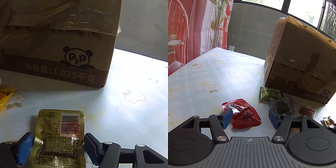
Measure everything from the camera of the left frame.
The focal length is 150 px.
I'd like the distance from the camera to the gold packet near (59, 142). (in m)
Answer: ~0.131 meters
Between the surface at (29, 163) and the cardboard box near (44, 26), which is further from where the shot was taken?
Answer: the cardboard box near (44, 26)
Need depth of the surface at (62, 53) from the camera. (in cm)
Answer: ~23.6 centimeters
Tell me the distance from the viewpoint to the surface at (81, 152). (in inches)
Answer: ~5.0 inches
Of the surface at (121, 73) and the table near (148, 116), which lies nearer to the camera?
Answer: the table near (148, 116)
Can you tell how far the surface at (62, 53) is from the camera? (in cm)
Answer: ~23.7 centimeters
